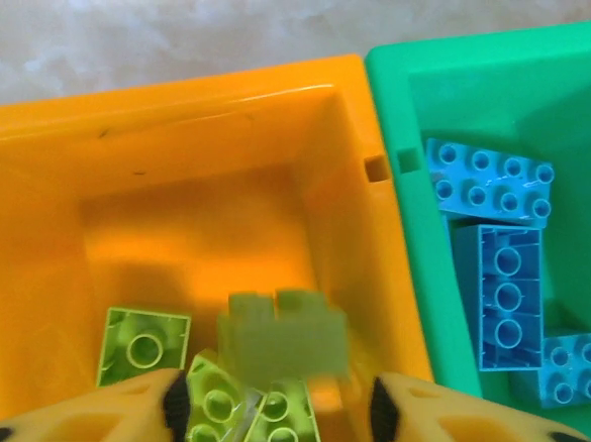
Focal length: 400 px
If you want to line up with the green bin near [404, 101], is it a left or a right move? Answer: My answer: right.
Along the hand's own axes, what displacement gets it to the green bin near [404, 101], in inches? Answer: Move 1.4 inches to the right, 2.3 inches up and 2.1 inches forward.
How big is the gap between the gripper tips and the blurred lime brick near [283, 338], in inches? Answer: Approximately 1.1 inches.
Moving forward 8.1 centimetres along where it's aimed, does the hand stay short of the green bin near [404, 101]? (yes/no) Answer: no
